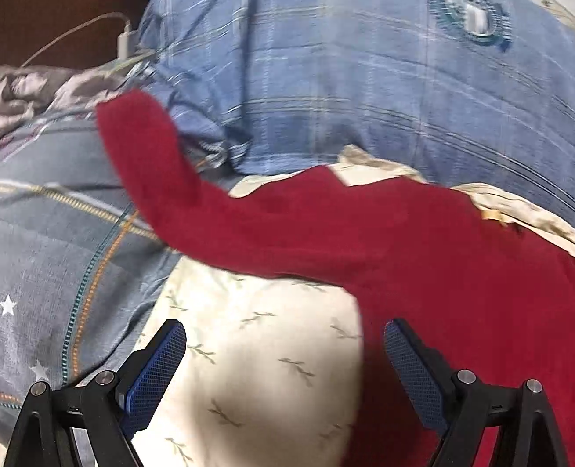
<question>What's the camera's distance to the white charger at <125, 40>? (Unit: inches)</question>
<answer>19.2</answer>
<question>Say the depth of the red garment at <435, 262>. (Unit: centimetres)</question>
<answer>27.0</answer>
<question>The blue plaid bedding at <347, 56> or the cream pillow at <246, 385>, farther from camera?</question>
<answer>blue plaid bedding</answer>
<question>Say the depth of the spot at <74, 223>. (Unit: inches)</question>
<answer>11.0</answer>
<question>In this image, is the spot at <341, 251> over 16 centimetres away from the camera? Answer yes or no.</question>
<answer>yes</answer>
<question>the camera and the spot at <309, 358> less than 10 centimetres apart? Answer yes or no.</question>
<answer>no</answer>
